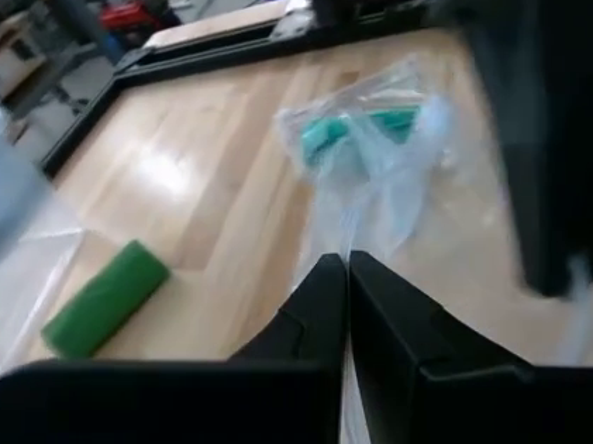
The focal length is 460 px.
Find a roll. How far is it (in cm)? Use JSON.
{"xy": [107, 298], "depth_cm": 36.8}
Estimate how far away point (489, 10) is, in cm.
10.7
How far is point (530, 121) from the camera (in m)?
0.10
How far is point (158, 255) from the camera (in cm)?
42.1
